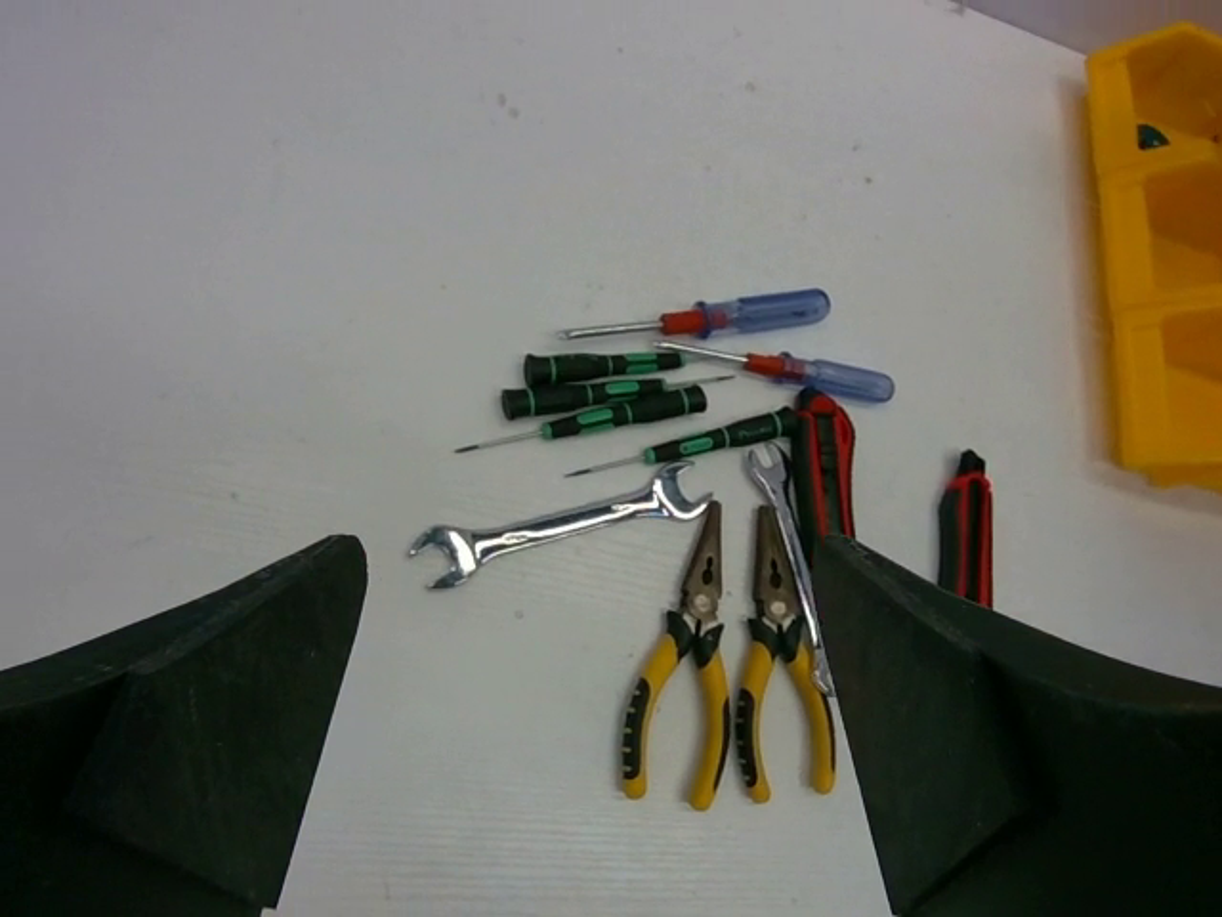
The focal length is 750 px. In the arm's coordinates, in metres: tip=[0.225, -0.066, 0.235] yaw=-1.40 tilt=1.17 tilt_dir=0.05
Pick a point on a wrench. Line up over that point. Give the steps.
Wrench: at (468, 549)
Where the gripper would land: (470, 626)
Gap right in the image ≈ -0.003 m
Gap up in the image ≈ 0.039 m
Image right, in the arm's axes = (cos(yaw), sin(yaw)) = (cos(-1.40), sin(-1.40)) = (0.170, -0.985)
Image up, in the arm's axes = (-sin(yaw), cos(yaw)) = (0.985, 0.170)
Move = gap right × image right + gap up × image up = -0.003 × (0.170, -0.985) + 0.039 × (0.985, 0.170) = (0.038, 0.010) m
Goal = tip + move = (0.225, -0.066) + (0.038, 0.010) = (0.263, -0.056) m
Length of the move = √(0.038² + 0.010²) = 0.039 m
Lined up to begin with (within 0.02 m)? 0.039 ≥ 0.02, so no
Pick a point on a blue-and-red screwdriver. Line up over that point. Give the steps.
Blue-and-red screwdriver: at (799, 306)
Where the gripper would land: (470, 626)
Gap right in the image ≈ 0.194 m
Gap up in the image ≈ 0.200 m
Image right, in the arm's axes = (cos(yaw), sin(yaw)) = (cos(-1.40), sin(-1.40)) = (0.170, -0.985)
Image up, in the arm's axes = (-sin(yaw), cos(yaw)) = (0.985, 0.170)
Move = gap right × image right + gap up × image up = 0.194 × (0.170, -0.985) + 0.200 × (0.985, 0.170) = (0.230, -0.157) m
Goal = tip + move = (0.225, -0.066) + (0.230, -0.157) = (0.455, -0.223) m
Length of the move = √(0.230² + (-0.157)²) = 0.278 m
Lined up to begin with (within 0.02 m)? 0.278 ≥ 0.02, so no
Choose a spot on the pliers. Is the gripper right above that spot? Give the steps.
Pliers: at (694, 631)
Where the gripper would land: (470, 626)
Gap right in the image ≈ 0.120 m
Gap up in the image ≈ -0.001 m
Image right, in the arm's axes = (cos(yaw), sin(yaw)) = (cos(-1.40), sin(-1.40)) = (0.170, -0.985)
Image up, in the arm's axes = (-sin(yaw), cos(yaw)) = (0.985, 0.170)
Move = gap right × image right + gap up × image up = 0.120 × (0.170, -0.985) + (-0.001) × (0.985, 0.170) = (0.019, -0.118) m
Goal = tip + move = (0.225, -0.066) + (0.019, -0.118) = (0.244, -0.184) m
Length of the move = √(0.019² + (-0.118)²) = 0.120 m
Lined up (within 0.02 m)? 0.120 ≥ 0.02, so no
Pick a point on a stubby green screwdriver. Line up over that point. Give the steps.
Stubby green screwdriver: at (760, 428)
Where the gripper would land: (470, 626)
Gap right in the image ≈ 0.163 m
Gap up in the image ≈ 0.117 m
Image right, in the arm's axes = (cos(yaw), sin(yaw)) = (cos(-1.40), sin(-1.40)) = (0.170, -0.985)
Image up, in the arm's axes = (-sin(yaw), cos(yaw)) = (0.985, 0.170)
Move = gap right × image right + gap up × image up = 0.163 × (0.170, -0.985) + 0.117 × (0.985, 0.170) = (0.143, -0.141) m
Goal = tip + move = (0.225, -0.066) + (0.143, -0.141) = (0.368, -0.207) m
Length of the move = √(0.143² + (-0.141)²) = 0.201 m
Lined up to begin with (within 0.02 m)? 0.201 ≥ 0.02, so no
